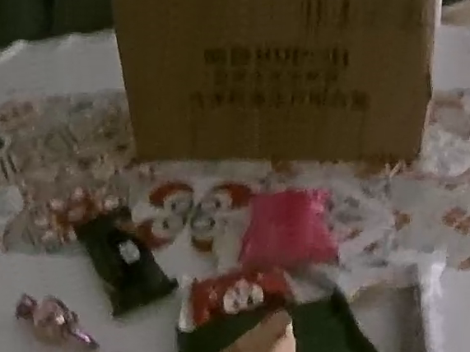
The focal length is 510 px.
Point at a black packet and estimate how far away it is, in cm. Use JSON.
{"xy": [127, 262], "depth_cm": 29.0}
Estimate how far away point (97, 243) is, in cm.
30.6
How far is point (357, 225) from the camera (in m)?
0.326
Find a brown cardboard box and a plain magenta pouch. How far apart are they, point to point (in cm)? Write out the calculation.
Brown cardboard box: pixel (276, 53), depth ≈ 33.4 cm
Plain magenta pouch: pixel (286, 225), depth ≈ 29.6 cm
Gap across the image ≈ 12.2 cm
Depth gap = 33.4 - 29.6 = 3.8 cm
Distance = √(gap across the image² + depth gap²) = √(12.2² + 3.8²) = 12.8 cm
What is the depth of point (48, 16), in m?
1.585
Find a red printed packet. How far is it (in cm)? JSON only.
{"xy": [230, 295], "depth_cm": 25.4}
